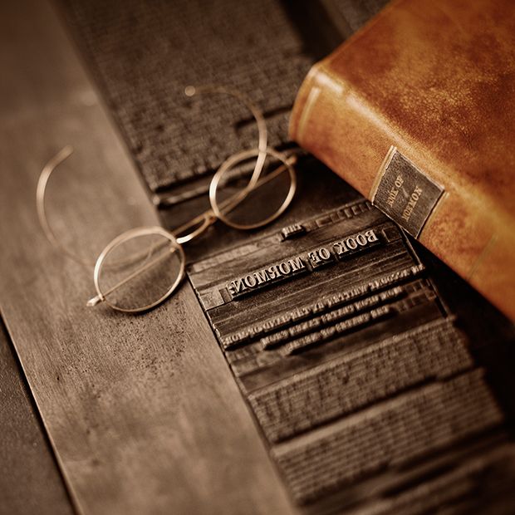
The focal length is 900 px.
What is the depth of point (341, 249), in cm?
40.2
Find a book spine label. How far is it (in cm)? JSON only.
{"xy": [404, 193], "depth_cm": 38.3}
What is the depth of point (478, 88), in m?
0.382
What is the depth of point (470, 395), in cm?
37.5
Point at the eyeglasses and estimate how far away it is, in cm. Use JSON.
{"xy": [159, 247], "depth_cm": 41.8}
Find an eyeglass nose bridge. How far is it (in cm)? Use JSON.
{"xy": [198, 230], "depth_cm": 41.8}
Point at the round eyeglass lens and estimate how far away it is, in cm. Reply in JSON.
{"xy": [139, 269], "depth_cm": 41.4}
